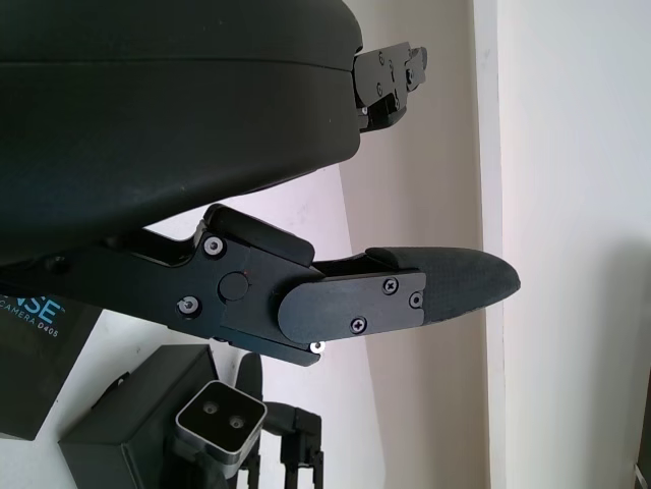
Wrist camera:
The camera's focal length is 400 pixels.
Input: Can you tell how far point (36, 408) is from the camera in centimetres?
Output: Roughly 13.2 centimetres from the viewpoint.
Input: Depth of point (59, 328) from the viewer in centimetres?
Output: 13.9 centimetres, roughly.
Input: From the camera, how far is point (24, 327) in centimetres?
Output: Depth: 12.9 centimetres.
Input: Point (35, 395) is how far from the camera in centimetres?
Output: Roughly 13.2 centimetres from the viewpoint.
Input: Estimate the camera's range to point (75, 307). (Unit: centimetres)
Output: Maybe 14.5 centimetres.
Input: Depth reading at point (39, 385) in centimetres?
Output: 13.3 centimetres or so.
